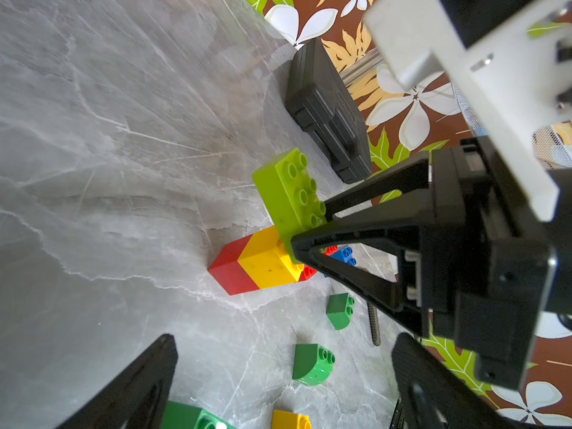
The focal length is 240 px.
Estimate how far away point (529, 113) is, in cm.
8.6
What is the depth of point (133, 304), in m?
0.156
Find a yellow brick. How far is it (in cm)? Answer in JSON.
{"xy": [265, 261], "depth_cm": 17.6}
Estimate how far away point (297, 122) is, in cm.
43.6
